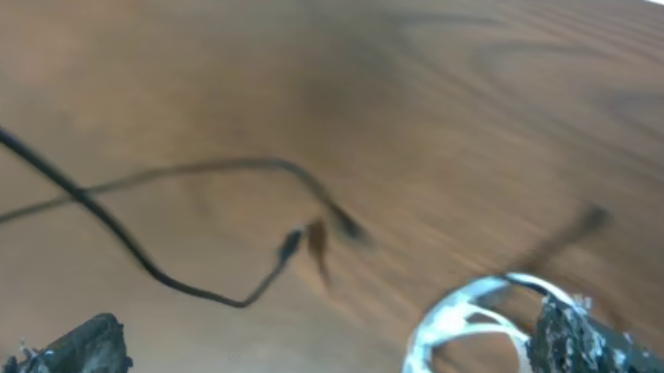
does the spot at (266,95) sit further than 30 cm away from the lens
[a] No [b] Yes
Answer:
b
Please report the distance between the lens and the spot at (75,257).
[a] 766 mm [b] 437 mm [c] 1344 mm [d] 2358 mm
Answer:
b
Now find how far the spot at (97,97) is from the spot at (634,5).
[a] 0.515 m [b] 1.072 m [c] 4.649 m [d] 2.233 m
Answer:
a
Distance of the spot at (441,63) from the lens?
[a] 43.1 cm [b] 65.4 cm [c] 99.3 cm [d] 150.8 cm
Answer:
a
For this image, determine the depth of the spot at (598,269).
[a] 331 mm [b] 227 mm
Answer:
a
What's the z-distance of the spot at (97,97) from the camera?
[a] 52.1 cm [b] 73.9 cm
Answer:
a
